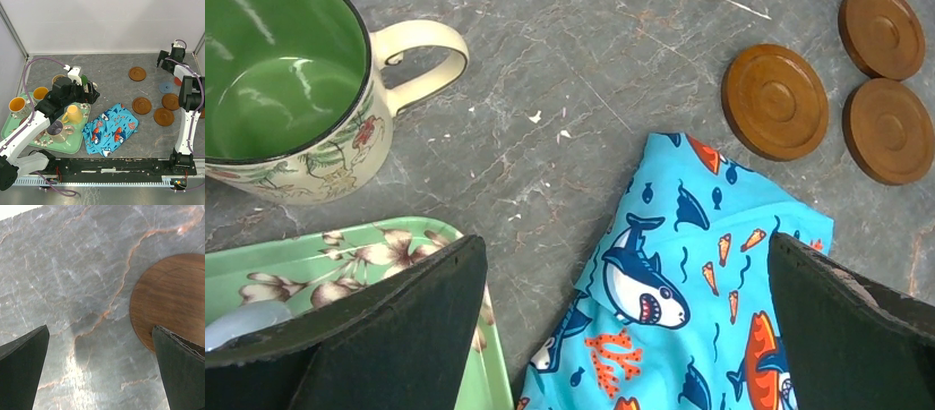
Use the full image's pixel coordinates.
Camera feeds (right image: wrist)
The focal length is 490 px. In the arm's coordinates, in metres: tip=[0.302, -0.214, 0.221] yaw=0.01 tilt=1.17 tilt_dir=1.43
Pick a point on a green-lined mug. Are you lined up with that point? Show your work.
Green-lined mug: at (257, 79)
Where the gripper would land if it went straight down: (526, 283)
Offset right in the image ≈ -0.170 m
Offset up in the image ≈ 0.116 m
Image right, in the arm's axes = (cos(yaw), sin(yaw)) = (cos(0.01), sin(0.01)) = (1.000, 0.010)
Image up, in the arm's axes = (-sin(yaw), cos(yaw)) = (-0.010, 1.000)
Move = offset right * image right + offset up * image up = -0.170 * (1.000, 0.010) + 0.116 * (-0.010, 1.000) = (-0.171, 0.114) m
Goal = tip + move = (0.302, -0.214) + (-0.171, 0.114) = (0.131, -0.100) m
Distance to move = sqrt((-0.171)^2 + 0.114^2) = 0.206 m
Lined up (within 0.02 m)? 0.206 >= 0.02, so no
